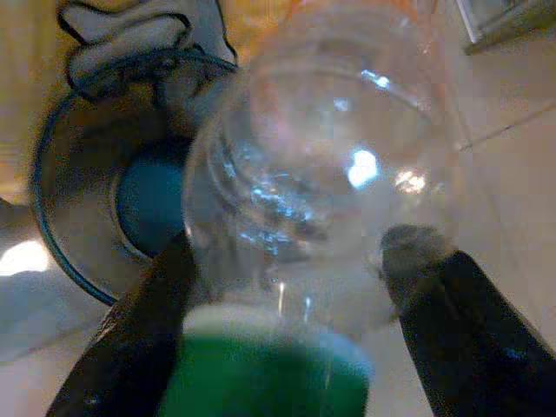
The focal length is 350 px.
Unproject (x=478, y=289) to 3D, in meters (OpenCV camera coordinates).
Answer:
(0.039, 0.016, 0.069)

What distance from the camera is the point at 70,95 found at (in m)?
0.319

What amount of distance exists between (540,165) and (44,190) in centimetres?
99.6

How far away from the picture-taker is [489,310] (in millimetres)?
64

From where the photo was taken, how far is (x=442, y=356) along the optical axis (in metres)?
0.071

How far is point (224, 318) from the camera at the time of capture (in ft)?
0.213

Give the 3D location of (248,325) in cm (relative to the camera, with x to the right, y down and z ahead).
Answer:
(-0.6, 2.1, 6.3)

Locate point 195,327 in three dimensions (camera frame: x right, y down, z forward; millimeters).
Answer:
(-15, 22, 65)

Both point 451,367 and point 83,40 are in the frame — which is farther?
point 83,40

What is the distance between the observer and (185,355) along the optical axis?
63 mm

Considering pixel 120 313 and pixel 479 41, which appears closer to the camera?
pixel 120 313

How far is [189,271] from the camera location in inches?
2.93

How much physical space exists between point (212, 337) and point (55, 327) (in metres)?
0.591

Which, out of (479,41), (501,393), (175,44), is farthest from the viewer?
(479,41)

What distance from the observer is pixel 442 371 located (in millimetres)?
71

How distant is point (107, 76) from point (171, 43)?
2.68 inches

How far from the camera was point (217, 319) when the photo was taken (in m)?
0.065

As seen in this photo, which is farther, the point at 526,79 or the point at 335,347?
the point at 526,79

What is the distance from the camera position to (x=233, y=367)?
0.058 meters

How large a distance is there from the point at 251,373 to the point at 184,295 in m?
0.021

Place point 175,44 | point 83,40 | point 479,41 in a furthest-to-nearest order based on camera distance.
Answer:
point 479,41 > point 175,44 > point 83,40

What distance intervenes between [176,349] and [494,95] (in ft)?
3.195

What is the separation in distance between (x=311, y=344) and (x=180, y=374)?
0.023m
